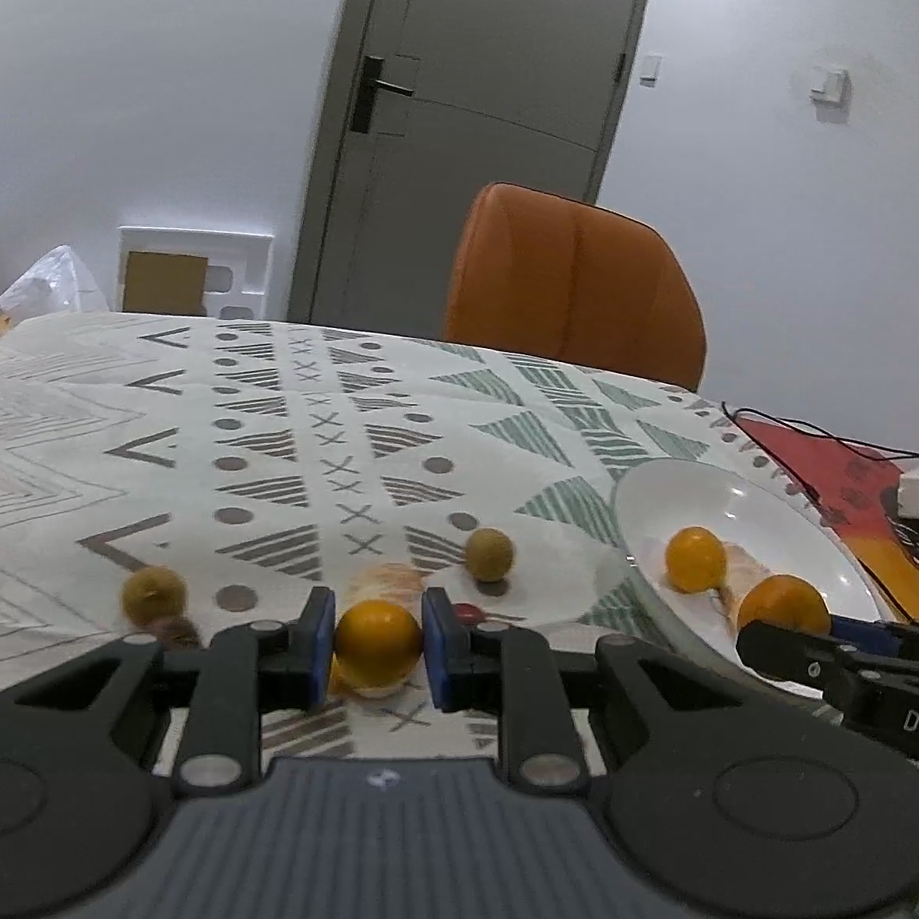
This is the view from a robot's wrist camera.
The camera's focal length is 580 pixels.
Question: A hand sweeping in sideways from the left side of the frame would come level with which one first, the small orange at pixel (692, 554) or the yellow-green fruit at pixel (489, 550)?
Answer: the yellow-green fruit

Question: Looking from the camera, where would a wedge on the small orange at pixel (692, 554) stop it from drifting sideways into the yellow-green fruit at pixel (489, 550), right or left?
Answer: left

